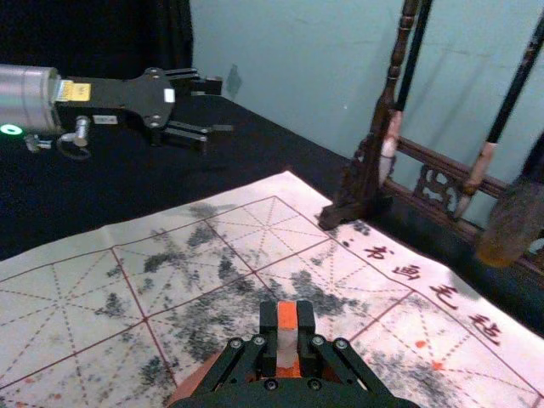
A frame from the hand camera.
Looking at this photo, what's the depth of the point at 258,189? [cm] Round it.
43 cm from the camera.
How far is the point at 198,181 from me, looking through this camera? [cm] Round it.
It's roughly 44 cm from the lens.
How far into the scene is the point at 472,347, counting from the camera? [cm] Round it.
Approximately 24 cm.
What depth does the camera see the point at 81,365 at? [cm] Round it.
It's roughly 22 cm from the lens.
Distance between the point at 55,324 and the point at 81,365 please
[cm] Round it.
They're about 5 cm apart.
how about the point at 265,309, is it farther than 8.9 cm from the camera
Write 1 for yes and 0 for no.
1
